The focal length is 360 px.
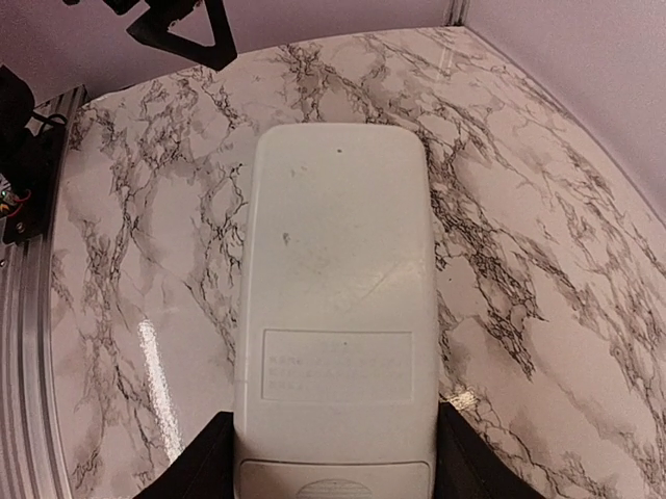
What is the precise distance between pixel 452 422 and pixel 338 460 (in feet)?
0.099

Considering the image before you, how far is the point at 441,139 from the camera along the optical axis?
0.384 meters

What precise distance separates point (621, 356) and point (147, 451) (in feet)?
1.372

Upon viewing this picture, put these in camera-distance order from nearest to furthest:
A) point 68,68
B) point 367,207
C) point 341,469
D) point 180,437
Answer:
point 341,469 < point 367,207 < point 180,437 < point 68,68

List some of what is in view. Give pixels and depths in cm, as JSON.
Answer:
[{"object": "remote control", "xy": [333, 312], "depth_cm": 8.9}]

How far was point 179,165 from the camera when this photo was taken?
1.185 ft

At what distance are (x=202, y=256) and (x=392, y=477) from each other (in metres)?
0.263

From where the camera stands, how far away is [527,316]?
0.273 meters

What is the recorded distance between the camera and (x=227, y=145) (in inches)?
14.82

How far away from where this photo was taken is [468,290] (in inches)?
11.28

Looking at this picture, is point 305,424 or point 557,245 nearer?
point 305,424

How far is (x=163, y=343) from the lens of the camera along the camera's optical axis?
261 millimetres

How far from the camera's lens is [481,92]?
1.452 ft

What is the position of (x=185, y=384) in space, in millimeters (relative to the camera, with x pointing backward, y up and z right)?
(-245, -104, -106)

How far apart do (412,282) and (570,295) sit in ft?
0.936

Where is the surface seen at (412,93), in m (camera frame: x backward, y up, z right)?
(-0.431, 0.201, 0.115)

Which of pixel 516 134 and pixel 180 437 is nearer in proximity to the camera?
pixel 180 437

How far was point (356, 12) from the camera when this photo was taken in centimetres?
56.2
